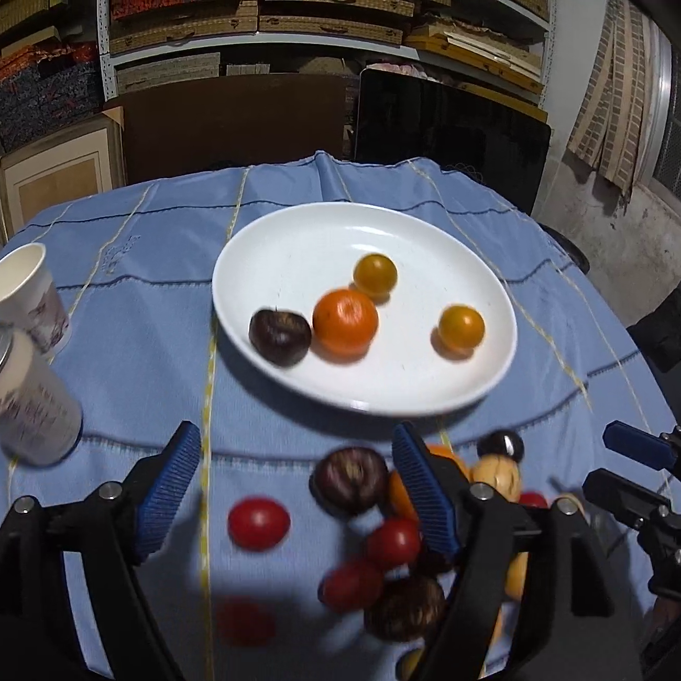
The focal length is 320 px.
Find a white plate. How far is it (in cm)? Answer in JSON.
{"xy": [279, 246], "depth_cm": 30.1}
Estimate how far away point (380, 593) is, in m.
0.121
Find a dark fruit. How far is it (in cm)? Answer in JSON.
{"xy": [279, 337], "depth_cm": 20.6}
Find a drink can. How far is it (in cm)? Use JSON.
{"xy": [20, 393], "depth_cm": 12.7}
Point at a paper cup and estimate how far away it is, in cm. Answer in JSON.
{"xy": [23, 294], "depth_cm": 17.0}
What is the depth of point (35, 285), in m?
0.180
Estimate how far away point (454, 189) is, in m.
0.473
